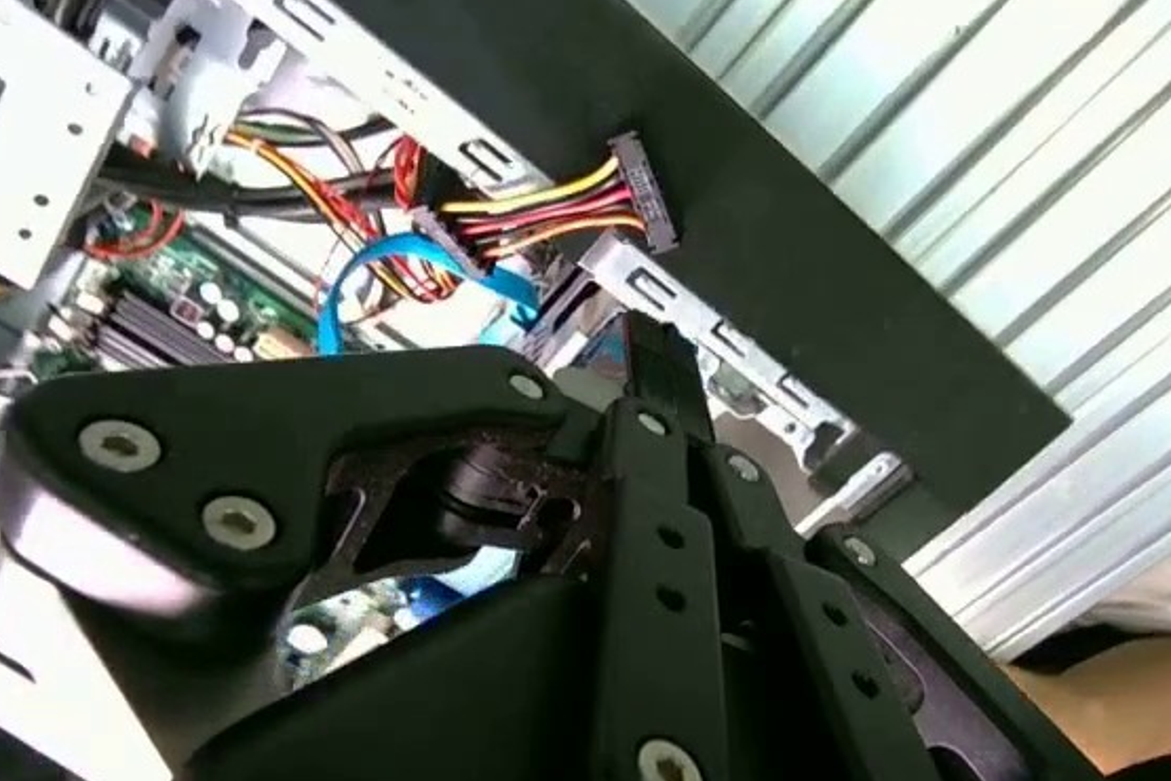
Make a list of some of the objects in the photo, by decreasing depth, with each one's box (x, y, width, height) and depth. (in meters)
1. green circuit board: [116, 232, 198, 110], 0.345 m
2. blue flat cable: [316, 234, 222, 123], 0.251 m
3. multicolored power cable: [437, 156, 209, 104], 0.170 m

